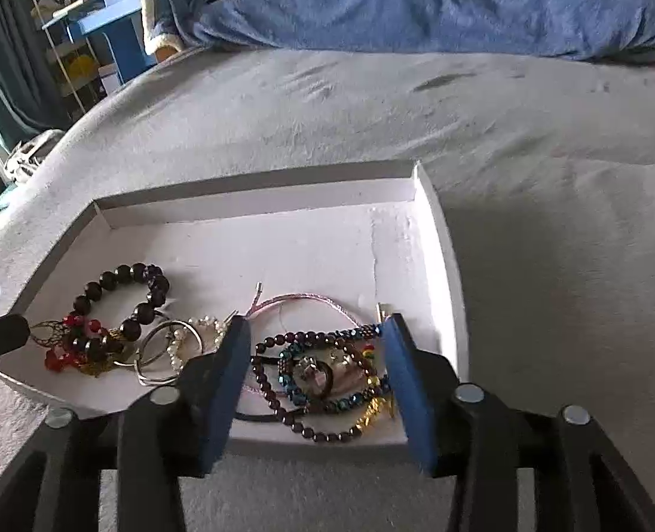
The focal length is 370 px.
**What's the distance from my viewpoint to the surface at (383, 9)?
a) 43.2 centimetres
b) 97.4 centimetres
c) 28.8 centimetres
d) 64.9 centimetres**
d) 64.9 centimetres

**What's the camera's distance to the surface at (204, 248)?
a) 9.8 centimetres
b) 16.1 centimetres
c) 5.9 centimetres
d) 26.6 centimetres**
d) 26.6 centimetres

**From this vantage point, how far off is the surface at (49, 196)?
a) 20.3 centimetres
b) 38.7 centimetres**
b) 38.7 centimetres

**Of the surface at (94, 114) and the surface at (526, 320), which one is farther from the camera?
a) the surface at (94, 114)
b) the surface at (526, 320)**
a) the surface at (94, 114)

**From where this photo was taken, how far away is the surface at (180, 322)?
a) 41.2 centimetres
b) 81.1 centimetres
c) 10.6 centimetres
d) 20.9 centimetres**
d) 20.9 centimetres

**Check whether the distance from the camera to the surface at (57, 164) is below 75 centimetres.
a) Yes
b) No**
a) Yes

